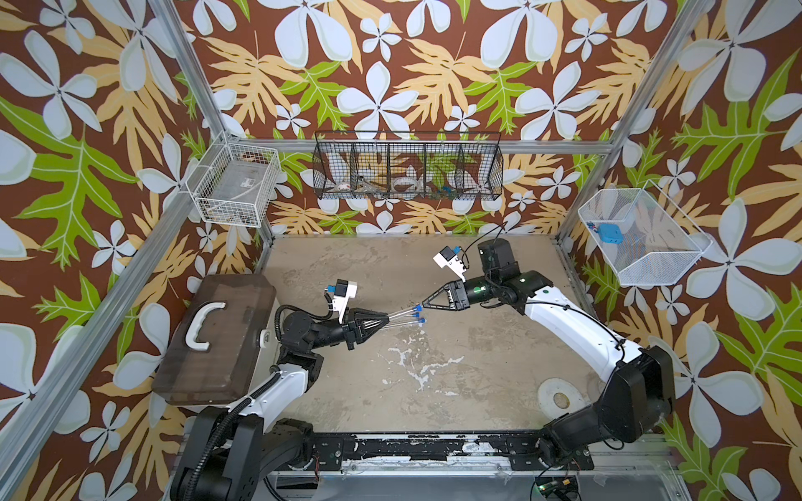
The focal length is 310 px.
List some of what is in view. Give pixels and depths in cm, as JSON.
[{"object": "black base rail", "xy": [343, 451], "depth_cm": 76.0}, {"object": "white tape roll", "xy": [557, 397], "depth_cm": 84.0}, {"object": "white wire basket", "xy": [234, 184], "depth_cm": 87.2}, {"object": "brown plastic case", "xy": [211, 354], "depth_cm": 71.6}, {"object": "white mesh basket", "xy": [648, 240], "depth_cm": 82.3}, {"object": "blue object in basket", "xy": [609, 233], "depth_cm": 87.1}]
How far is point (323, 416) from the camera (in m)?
0.81
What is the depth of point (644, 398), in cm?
43.1
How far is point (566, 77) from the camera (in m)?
0.81
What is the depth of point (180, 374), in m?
0.76
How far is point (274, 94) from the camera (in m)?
0.85
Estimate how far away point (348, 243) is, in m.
1.21
